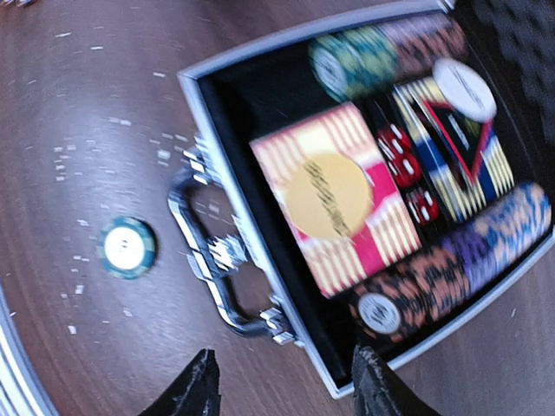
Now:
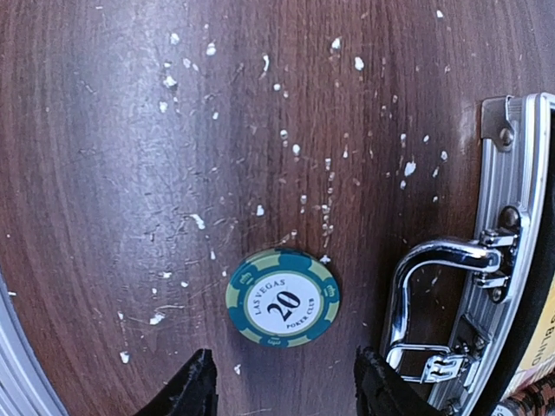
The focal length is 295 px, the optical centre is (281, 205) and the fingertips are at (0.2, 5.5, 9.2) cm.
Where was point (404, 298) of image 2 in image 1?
[187, 211]
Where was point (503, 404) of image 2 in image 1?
[379, 293]
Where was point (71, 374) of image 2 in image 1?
[49, 363]
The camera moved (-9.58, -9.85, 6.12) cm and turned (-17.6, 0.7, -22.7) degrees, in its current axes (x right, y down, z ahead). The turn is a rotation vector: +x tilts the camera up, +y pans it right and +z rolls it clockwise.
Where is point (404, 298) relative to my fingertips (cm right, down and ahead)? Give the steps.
Match in image 1: (187, 211)
Lens distortion: too large to triangulate
Depth ≈ 9.8 cm
Right of the camera ≈ 4.5 cm
Down from the camera ≈ 3.4 cm
From the fingertips = (right, down, depth) - fingertips = (4.5, 3.4, 9.8) - (0.2, 5.5, 9.2) = (4.3, -2.1, 0.6) cm
Between the fingers? maybe
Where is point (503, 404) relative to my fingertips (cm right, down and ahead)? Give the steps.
Match in image 1: (379, 293)
Lens distortion: too large to triangulate
Depth ≈ 10.8 cm
Right of the camera ≈ 12.7 cm
Down from the camera ≈ 11.4 cm
From the fingertips = (right, down, depth) - fingertips = (12.7, 11.4, 10.8) - (0.2, 5.5, 9.2) = (12.5, 5.9, 1.6) cm
Between the fingers? no
